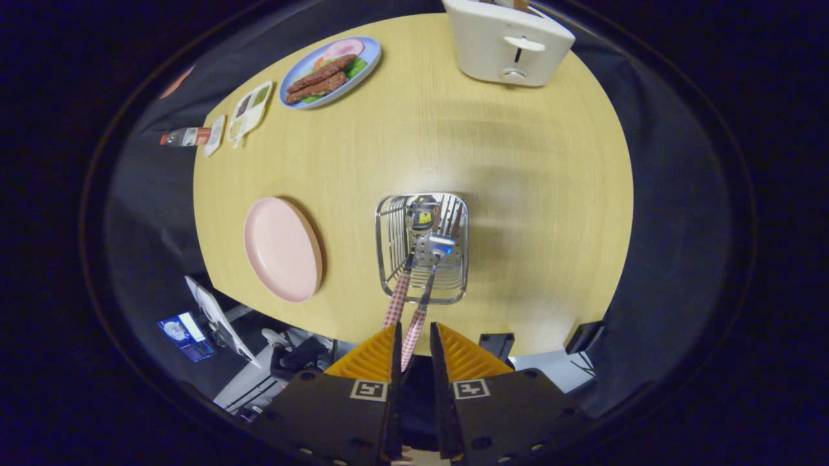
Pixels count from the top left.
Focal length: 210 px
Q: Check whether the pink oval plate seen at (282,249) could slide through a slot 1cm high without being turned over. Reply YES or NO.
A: NO.
